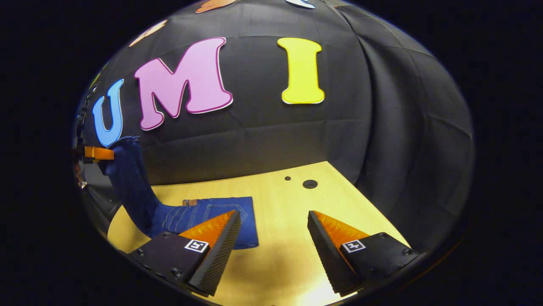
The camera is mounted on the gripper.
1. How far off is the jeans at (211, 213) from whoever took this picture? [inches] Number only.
13.7
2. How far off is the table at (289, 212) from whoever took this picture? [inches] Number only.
13.9
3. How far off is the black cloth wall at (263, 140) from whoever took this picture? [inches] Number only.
18.5
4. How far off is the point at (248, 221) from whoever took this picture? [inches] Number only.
12.7
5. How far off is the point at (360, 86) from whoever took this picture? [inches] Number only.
16.4
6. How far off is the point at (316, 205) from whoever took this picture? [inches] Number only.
14.2
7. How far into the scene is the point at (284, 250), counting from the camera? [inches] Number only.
9.4
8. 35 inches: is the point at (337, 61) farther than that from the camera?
no
